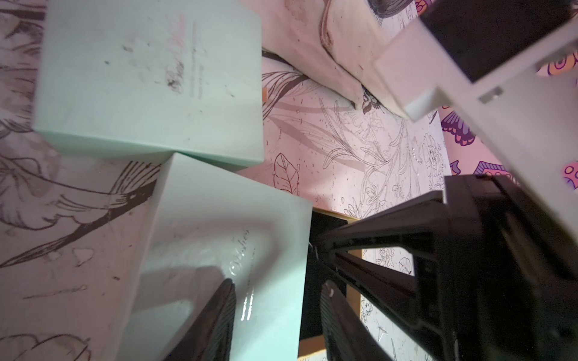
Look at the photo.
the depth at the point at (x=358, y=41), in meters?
0.267 m.

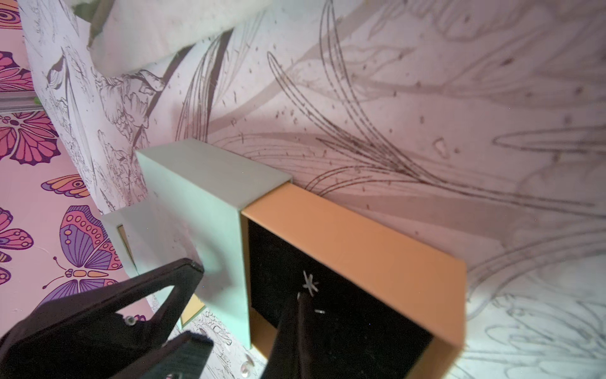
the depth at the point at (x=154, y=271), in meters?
0.116 m.

